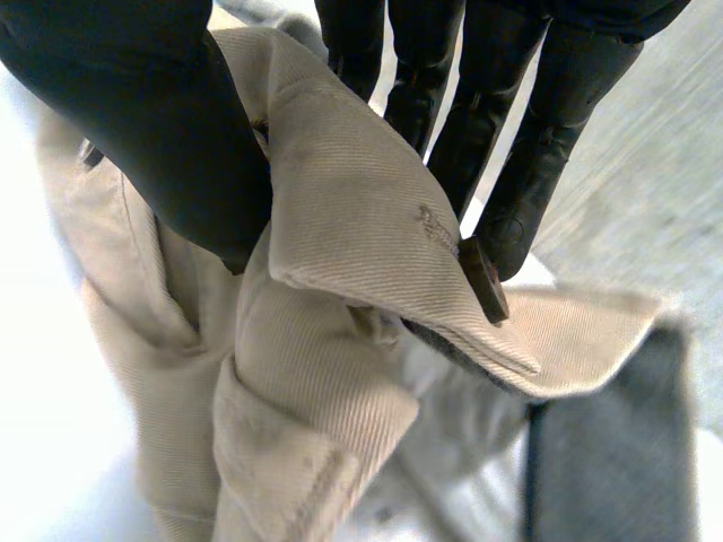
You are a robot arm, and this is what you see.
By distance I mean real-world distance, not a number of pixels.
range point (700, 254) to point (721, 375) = 14.4cm
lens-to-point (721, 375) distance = 52.0cm
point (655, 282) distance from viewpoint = 55.6cm
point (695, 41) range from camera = 52.0cm
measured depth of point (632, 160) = 56.6cm
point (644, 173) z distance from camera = 55.9cm
